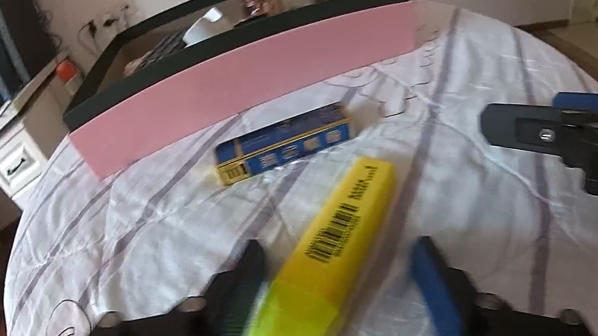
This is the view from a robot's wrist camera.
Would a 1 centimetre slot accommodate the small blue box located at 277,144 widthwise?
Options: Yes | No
No
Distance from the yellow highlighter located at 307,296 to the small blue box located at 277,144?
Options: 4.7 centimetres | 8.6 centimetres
8.6 centimetres
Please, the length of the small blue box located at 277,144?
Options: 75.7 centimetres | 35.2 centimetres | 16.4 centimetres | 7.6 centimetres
7.6 centimetres
